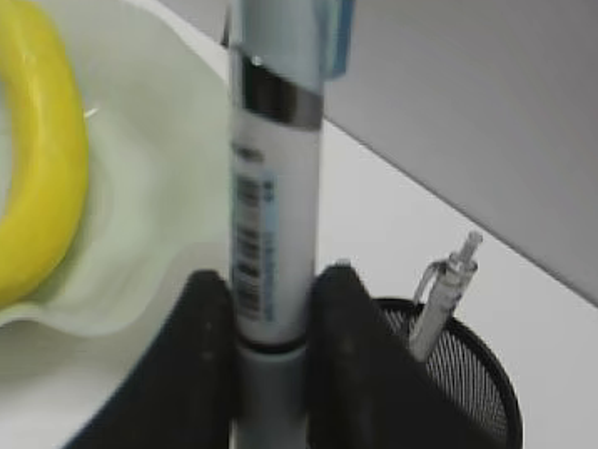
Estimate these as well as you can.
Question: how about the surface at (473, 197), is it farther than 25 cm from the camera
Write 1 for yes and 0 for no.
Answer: 1

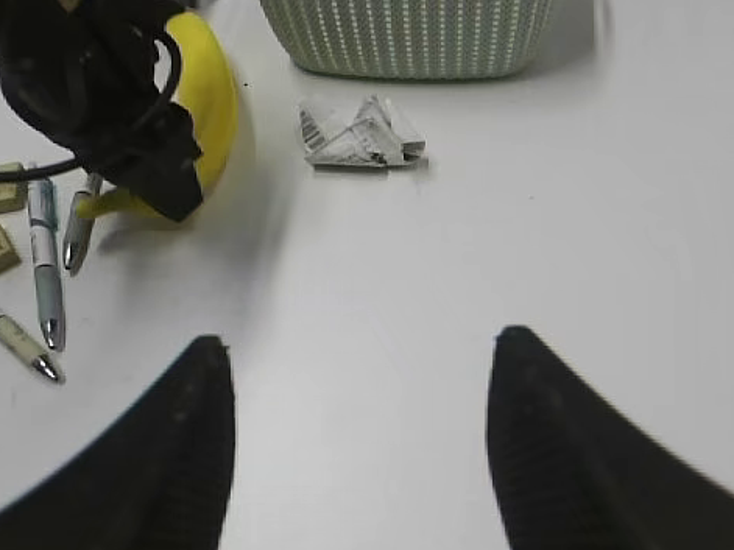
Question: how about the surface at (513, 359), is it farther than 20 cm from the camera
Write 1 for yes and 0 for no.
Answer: 0

